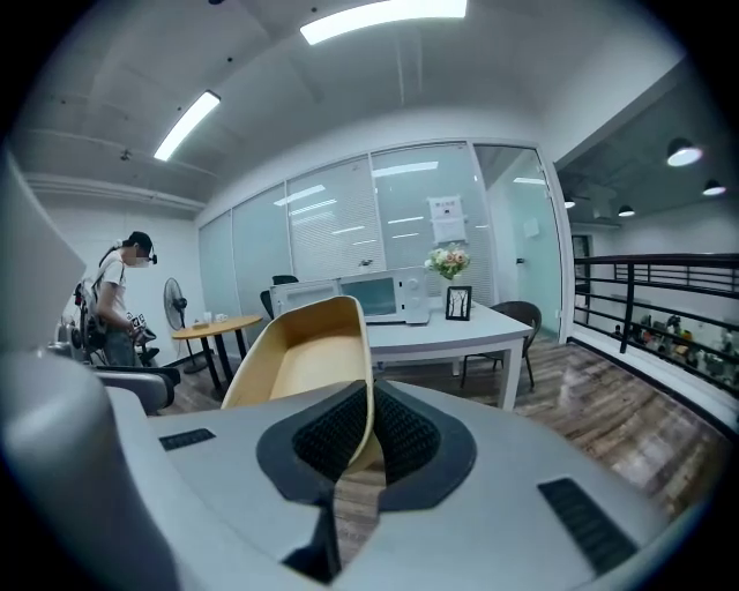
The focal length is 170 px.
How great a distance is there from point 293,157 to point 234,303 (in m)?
2.22

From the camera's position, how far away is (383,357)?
0.60m

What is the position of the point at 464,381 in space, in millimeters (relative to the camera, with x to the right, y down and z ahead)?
(761, 703, 1224)

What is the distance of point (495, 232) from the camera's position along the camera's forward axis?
1.53 meters

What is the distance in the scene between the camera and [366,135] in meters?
1.62

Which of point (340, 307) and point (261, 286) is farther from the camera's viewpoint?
point (261, 286)

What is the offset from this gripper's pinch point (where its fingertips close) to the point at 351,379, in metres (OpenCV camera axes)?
(-0.010, 0.021, 0.037)

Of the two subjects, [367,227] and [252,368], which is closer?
[252,368]

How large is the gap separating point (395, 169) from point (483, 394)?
7.382 feet

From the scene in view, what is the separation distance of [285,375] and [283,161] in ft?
9.03

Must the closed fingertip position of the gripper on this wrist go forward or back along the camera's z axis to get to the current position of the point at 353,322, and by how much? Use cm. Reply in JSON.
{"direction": "forward", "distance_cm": 8.2}

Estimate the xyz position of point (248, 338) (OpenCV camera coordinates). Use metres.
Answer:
(-1.784, 0.650, 2.219)

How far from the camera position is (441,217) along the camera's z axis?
157.6cm

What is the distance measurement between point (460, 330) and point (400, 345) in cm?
24.1

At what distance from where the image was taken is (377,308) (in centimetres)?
84.0

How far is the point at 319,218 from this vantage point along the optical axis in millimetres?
1836

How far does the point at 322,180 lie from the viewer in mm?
1788

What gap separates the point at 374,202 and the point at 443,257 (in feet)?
4.00

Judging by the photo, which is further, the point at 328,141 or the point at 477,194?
the point at 328,141

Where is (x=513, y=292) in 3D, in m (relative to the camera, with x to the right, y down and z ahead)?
(1.722, -0.024, 1.762)

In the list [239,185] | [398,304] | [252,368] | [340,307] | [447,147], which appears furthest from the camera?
[239,185]

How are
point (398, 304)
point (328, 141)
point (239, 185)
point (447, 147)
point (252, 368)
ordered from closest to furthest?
point (252, 368) → point (398, 304) → point (447, 147) → point (328, 141) → point (239, 185)

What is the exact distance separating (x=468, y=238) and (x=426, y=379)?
1.40 m

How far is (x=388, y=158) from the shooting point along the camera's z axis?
1.61 metres

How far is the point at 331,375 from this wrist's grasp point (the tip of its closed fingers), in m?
0.06

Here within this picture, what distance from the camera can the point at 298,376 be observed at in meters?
0.15

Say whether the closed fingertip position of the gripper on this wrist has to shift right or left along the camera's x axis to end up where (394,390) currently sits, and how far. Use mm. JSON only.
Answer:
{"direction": "right", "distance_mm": 21}
